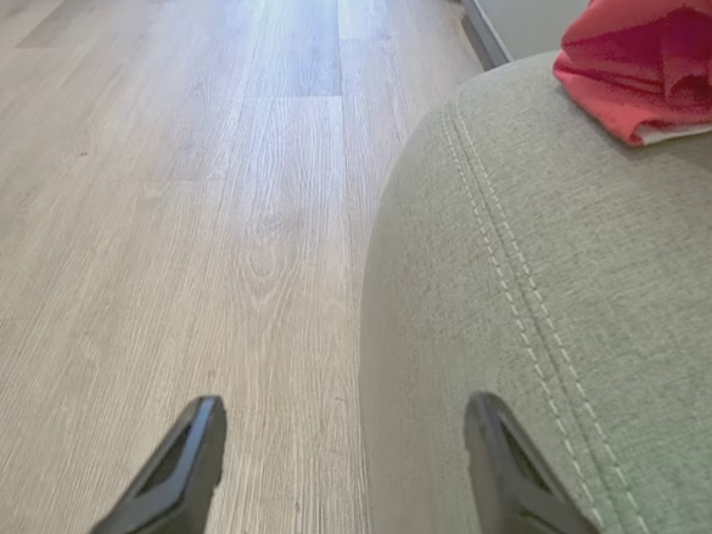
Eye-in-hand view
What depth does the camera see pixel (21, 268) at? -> about 75.7 cm
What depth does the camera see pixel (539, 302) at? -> about 19.5 cm
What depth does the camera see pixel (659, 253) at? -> about 18.8 cm
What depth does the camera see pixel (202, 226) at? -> about 82.4 cm
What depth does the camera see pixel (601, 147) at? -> about 23.8 cm
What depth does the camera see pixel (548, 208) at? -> about 22.5 cm
